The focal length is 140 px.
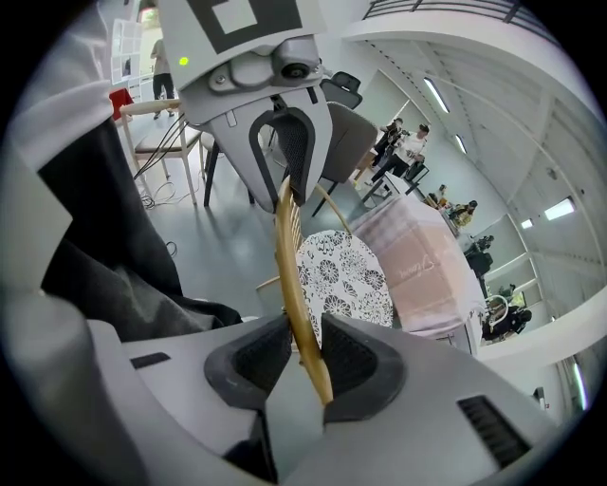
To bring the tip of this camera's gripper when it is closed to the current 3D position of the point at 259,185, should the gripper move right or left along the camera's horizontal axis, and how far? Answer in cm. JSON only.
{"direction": "left", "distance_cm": 3.4}

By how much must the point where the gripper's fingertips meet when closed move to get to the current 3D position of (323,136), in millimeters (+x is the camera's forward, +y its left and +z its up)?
(7, -23, 151)

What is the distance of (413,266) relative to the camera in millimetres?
524

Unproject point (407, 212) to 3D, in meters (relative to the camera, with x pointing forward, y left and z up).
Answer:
(0.545, -0.445, 0.137)

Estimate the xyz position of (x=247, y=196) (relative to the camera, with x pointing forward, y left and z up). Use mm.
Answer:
(1041, 461, 370)

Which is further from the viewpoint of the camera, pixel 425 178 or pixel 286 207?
pixel 425 178

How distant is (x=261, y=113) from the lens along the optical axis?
8.2 cm

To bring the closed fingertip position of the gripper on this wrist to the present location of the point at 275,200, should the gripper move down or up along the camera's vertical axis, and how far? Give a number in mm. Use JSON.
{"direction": "up", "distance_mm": 94}

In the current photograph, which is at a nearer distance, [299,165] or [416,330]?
[299,165]

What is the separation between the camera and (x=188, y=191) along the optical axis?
85.6 cm

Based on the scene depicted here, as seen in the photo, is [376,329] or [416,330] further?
[416,330]

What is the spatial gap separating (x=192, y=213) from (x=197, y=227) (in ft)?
0.430

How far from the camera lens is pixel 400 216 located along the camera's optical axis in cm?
57.4

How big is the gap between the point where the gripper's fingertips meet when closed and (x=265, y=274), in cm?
75.6

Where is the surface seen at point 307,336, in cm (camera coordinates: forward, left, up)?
(9.7, -0.1, -7.0)

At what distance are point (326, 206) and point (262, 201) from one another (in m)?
1.313

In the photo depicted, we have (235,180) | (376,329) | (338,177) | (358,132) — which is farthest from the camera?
(235,180)

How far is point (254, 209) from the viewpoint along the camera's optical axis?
1.009 m

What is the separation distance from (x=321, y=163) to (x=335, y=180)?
32.46 inches

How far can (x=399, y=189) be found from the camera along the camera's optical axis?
50.47 inches

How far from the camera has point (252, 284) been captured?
757mm

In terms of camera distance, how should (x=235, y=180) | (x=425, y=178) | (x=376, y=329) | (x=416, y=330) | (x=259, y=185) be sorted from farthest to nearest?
(x=425, y=178), (x=235, y=180), (x=416, y=330), (x=259, y=185), (x=376, y=329)

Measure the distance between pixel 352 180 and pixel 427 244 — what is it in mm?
1767

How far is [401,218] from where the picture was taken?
0.570 metres

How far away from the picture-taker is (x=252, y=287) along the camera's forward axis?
2.461ft

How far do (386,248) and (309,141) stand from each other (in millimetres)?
677

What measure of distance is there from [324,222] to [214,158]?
0.945 meters
